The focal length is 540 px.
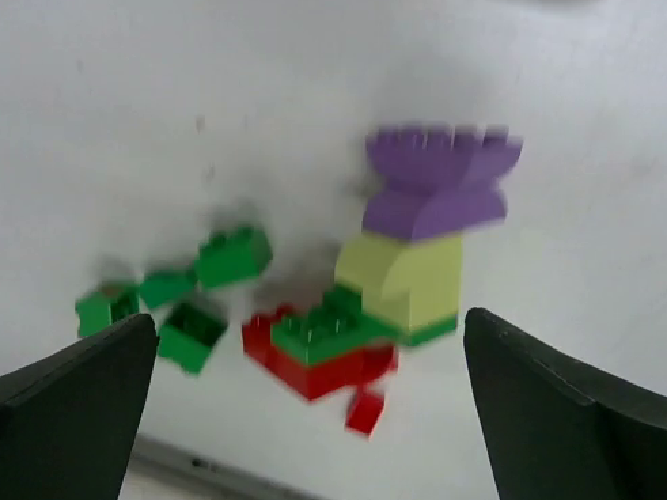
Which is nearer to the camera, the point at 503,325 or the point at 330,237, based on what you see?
the point at 503,325

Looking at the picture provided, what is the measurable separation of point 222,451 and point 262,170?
0.606 ft

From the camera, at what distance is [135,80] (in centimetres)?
27.6

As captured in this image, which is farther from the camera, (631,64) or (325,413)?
(325,413)

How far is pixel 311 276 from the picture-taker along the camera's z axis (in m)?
0.298

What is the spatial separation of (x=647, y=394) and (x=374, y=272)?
0.142 m

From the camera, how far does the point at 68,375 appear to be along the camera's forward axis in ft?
0.324

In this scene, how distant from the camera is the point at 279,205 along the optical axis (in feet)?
0.943

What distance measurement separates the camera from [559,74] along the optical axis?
251mm

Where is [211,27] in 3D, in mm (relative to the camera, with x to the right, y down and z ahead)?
(-60, -110, 263)

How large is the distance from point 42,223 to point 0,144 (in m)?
0.049

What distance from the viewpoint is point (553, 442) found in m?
0.091

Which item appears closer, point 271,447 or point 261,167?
point 261,167

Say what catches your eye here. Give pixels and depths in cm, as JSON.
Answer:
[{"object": "red brick", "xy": [318, 368], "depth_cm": 25.1}]

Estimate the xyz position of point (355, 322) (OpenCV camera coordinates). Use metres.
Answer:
(0.010, 0.035, 0.256)

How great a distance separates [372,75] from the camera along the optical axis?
0.261m

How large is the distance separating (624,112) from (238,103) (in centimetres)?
18.7

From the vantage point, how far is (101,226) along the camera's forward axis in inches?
11.96
